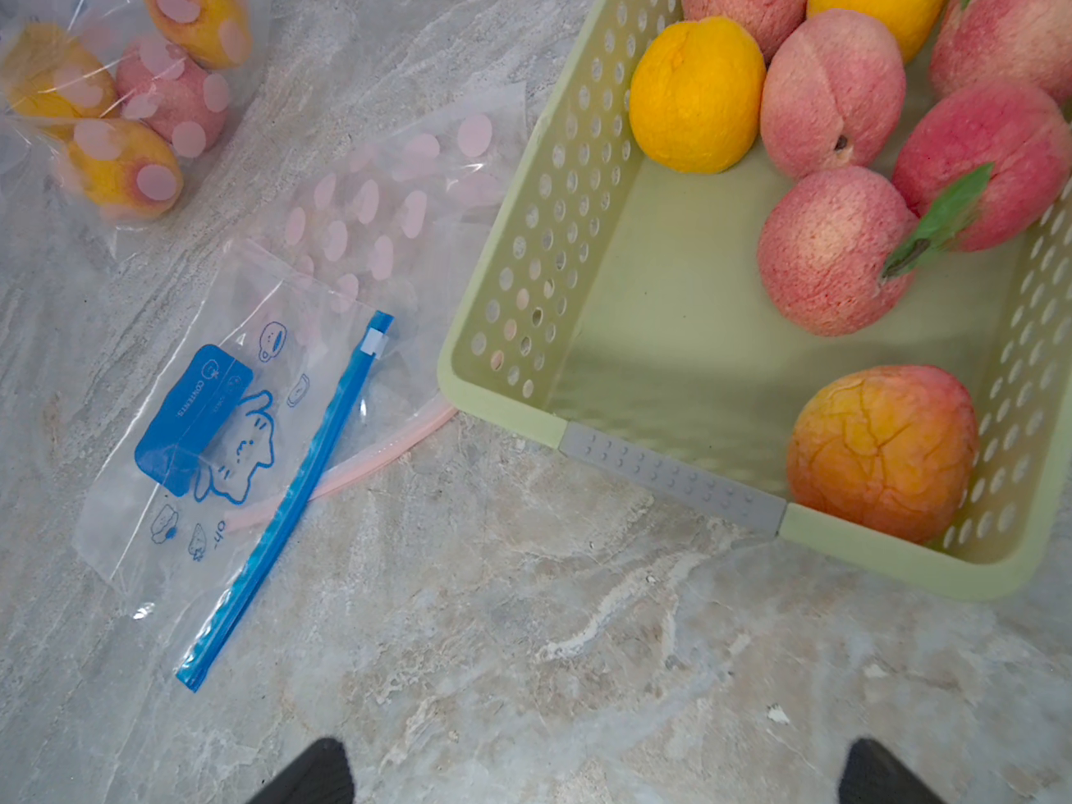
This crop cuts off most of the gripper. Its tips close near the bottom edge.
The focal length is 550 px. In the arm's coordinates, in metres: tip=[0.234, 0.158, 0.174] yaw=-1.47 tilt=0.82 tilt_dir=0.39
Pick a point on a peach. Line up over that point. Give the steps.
Peach: at (835, 75)
Spot straight below the gripper: (713, 698)
Gap right in the picture ≈ 0.073 m
Gap up in the picture ≈ 0.240 m
Picture right, in the arm's axes = (cos(yaw), sin(yaw)) = (cos(-1.47), sin(-1.47)) = (0.101, -0.995)
Picture up, in the arm's axes = (-sin(yaw), cos(yaw)) = (0.995, 0.101)
Move = gap right × picture right + gap up × picture up = 0.073 × (0.101, -0.995) + 0.240 × (0.995, 0.101) = (0.246, -0.048) m
Target = tip + move = (0.234, 0.158) + (0.246, -0.048) = (0.480, 0.110) m
Length of the move = √(0.246² + (-0.048)²) = 0.251 m
Lined up already (within 0.02 m)? 0.251 ≥ 0.02, so no
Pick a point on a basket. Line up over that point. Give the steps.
Basket: at (621, 348)
Spot straight below the gripper: (713, 698)
Gap right in the picture ≈ -0.039 m
Gap up in the picture ≈ 0.164 m
Picture right, in the arm's axes = (cos(yaw), sin(yaw)) = (cos(-1.47), sin(-1.47)) = (0.101, -0.995)
Picture up, in the arm's axes = (-sin(yaw), cos(yaw)) = (0.995, 0.101)
Move = gap right × picture right + gap up × picture up = -0.039 × (0.101, -0.995) + 0.164 × (0.995, 0.101) = (0.159, 0.055) m
Target = tip + move = (0.234, 0.158) + (0.159, 0.055) = (0.393, 0.213) m
Length of the move = √(0.159² + 0.055²) = 0.168 m
Lined up already (within 0.02 m)? 0.168 ≥ 0.02, so no
